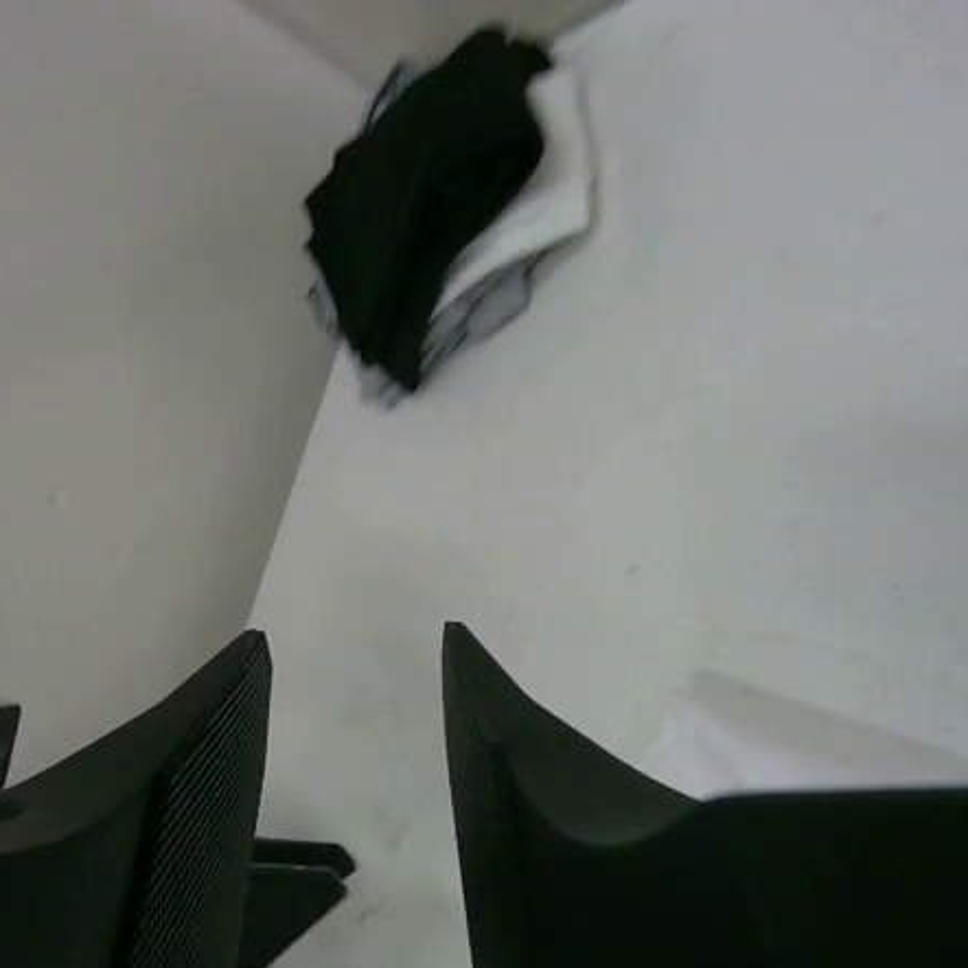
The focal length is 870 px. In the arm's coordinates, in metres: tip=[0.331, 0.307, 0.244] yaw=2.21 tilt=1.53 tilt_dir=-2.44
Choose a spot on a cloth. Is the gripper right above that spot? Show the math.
Cloth: pixel (489, 290)
Going straight down, the gripper lands at: (961, 849)
Error right in the picture ~ -0.126 m
Error up in the picture ~ 0.359 m
Picture right, in the arm's axes = (cos(yaw), sin(yaw)) = (cos(2.21), sin(2.21)) = (-0.597, 0.803)
Picture up, in the arm's axes = (-sin(yaw), cos(yaw)) = (-0.803, -0.597)
Move = error right * picture right + error up * picture up = -0.126 * (-0.597, 0.803) + 0.359 * (-0.803, -0.597) = (-0.213, -0.316) m
Target = tip + move = (0.331, 0.307) + (-0.213, -0.316) = (0.118, -0.009) m
Length of the move = sqrt((-0.213)**2 + (-0.316)**2) = 0.381 m
Lined up (within 0.02 m)? 0.381 >= 0.02, so no
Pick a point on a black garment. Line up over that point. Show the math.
Black garment: pixel (454, 152)
Going straight down, the gripper lands at: (961, 849)
Error right in the picture ~ -0.079 m
Error up in the picture ~ 0.386 m
Picture right, in the arm's axes = (cos(yaw), sin(yaw)) = (cos(2.21), sin(2.21)) = (-0.597, 0.803)
Picture up, in the arm's axes = (-sin(yaw), cos(yaw)) = (-0.803, -0.597)
Move = error right * picture right + error up * picture up = -0.079 * (-0.597, 0.803) + 0.386 * (-0.803, -0.597) = (-0.263, -0.294) m
Target = tip + move = (0.331, 0.307) + (-0.263, -0.294) = (0.068, 0.013) m
Length of the move = sqrt((-0.263)**2 + (-0.294)**2) = 0.394 m
Lined up to begin with (within 0.02 m)? 0.394 >= 0.02, so no
